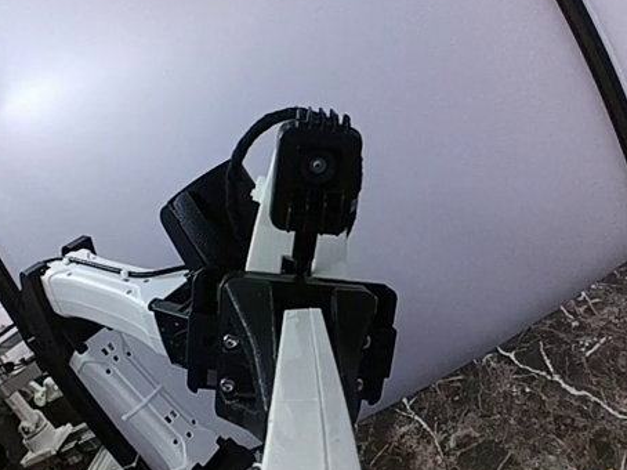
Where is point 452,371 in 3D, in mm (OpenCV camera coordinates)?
(225, 219, 722)

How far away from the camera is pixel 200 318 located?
221 mm

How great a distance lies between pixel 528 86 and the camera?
647mm

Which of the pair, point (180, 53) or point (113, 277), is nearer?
point (113, 277)

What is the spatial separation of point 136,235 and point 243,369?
52.3cm

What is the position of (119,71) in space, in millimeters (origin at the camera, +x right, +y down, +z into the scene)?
(-280, -239, 620)

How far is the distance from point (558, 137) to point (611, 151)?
0.109m

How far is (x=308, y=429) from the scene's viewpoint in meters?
0.076

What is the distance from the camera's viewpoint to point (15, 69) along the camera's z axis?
610 mm

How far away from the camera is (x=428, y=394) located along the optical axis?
650 millimetres

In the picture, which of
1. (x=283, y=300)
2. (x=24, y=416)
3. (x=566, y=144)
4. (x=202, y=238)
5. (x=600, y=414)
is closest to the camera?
(x=283, y=300)

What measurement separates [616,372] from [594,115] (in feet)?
1.357

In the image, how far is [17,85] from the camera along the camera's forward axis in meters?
0.615

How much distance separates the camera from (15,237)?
0.659 m

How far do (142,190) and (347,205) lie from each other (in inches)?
20.46

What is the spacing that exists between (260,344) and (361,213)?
0.512 metres

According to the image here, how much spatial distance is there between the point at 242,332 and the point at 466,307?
22.89 inches

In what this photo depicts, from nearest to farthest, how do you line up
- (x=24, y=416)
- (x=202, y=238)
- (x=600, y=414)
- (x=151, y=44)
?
(x=202, y=238) < (x=600, y=414) < (x=151, y=44) < (x=24, y=416)

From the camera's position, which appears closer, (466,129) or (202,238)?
(202,238)

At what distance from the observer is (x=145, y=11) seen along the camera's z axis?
1.987 ft

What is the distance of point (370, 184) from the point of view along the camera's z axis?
66.5cm

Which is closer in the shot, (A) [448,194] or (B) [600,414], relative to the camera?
(B) [600,414]

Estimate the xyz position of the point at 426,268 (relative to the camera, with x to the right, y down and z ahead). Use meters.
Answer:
(0.167, 0.050, 0.688)
